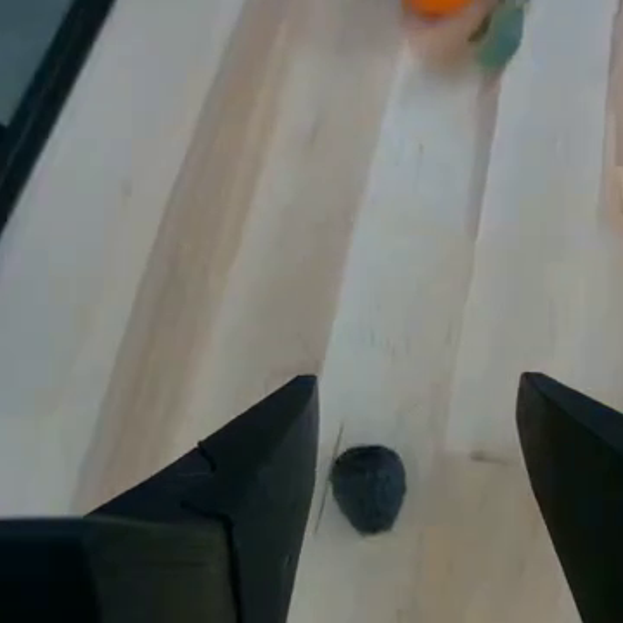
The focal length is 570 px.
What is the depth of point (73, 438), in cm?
19.2
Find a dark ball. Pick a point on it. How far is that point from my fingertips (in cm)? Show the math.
Where the fingertips would meet: pixel (431, 405), depth: about 10.9 cm
Dark ball: pixel (367, 473), depth: about 16.7 cm
Forward = object depth - fingertip depth = 16.7 - 10.9 = 5.8 cm
Right of the fingertips: about -1.3 cm
Down from the fingertips: about 3.0 cm
Distance = sqrt(forward^2 + right^2 + down^2) = sqrt(5.8^2 + (-1.3)^2 + 3.0^2) = 6.7 cm
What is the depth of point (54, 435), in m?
0.193
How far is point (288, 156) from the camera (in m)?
0.226
